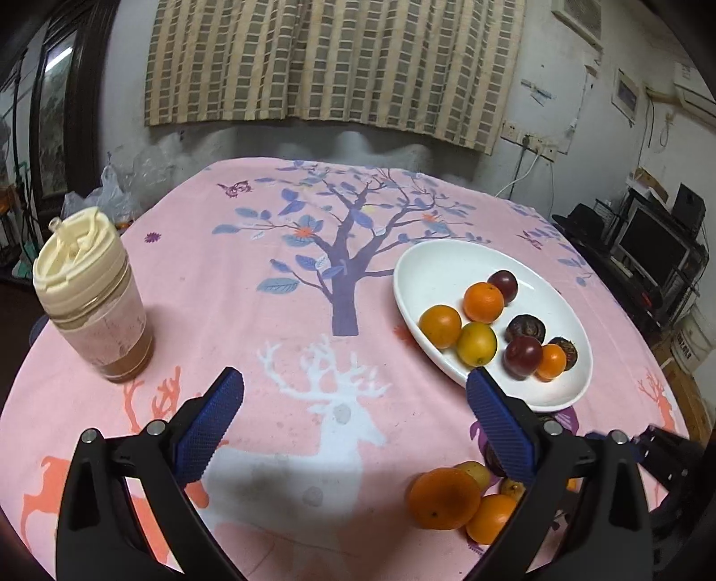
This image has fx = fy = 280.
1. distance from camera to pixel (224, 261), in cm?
About 29.1 cm
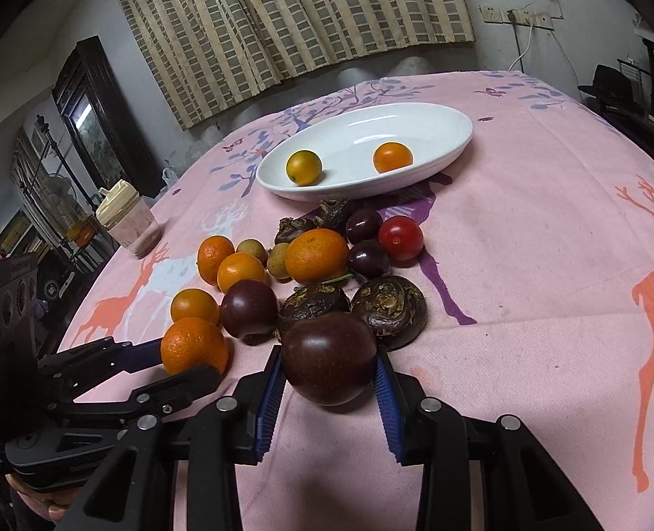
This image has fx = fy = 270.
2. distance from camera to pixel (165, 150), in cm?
About 140.4 cm
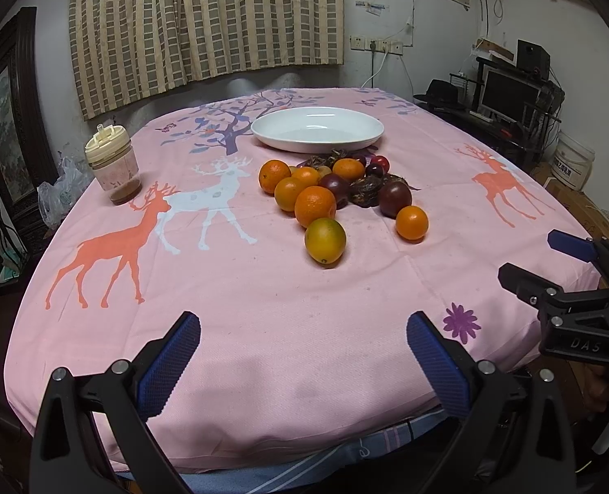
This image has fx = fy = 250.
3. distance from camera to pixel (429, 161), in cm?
About 38.3 cm
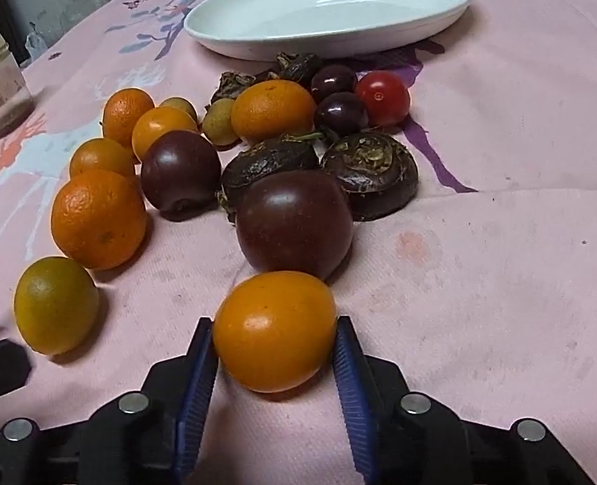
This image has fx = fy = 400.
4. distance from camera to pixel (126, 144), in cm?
About 21.6 cm
